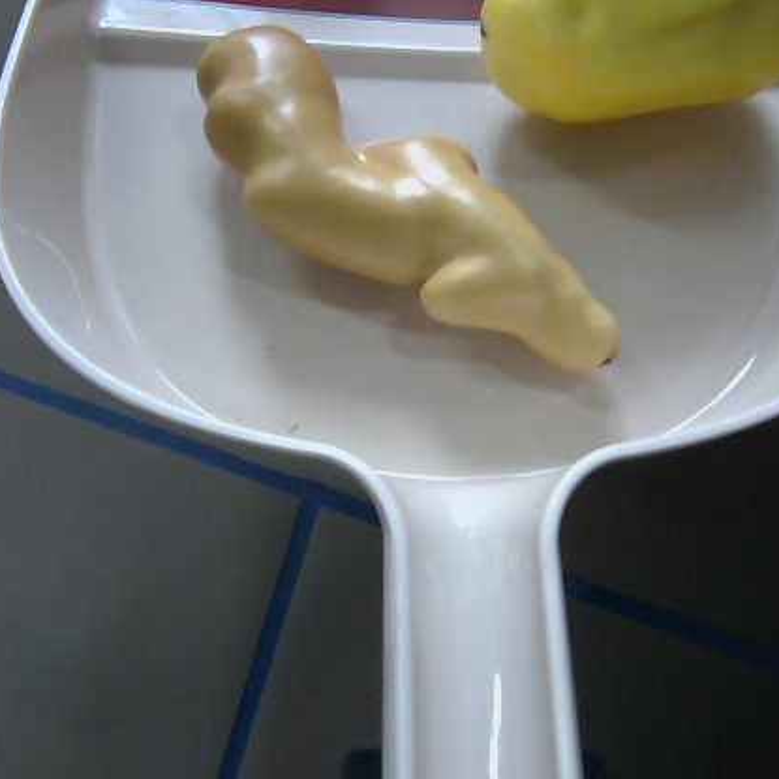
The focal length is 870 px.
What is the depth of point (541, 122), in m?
0.249
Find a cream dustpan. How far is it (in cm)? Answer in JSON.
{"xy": [169, 366], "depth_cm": 22.2}
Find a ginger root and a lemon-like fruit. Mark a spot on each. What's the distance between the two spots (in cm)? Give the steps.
Ginger root: pixel (395, 207), depth ~ 21.0 cm
Lemon-like fruit: pixel (656, 0), depth ~ 20.7 cm
Gap in the image plane ~ 7.9 cm
Depth gap = 21.0 - 20.7 = 0.3 cm
Straight-line distance = sqrt(gap in the image plane**2 + depth gap**2) = sqrt(7.9**2 + 0.3**2) = 7.9 cm
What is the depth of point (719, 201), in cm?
24.0
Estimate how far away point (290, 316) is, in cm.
23.1
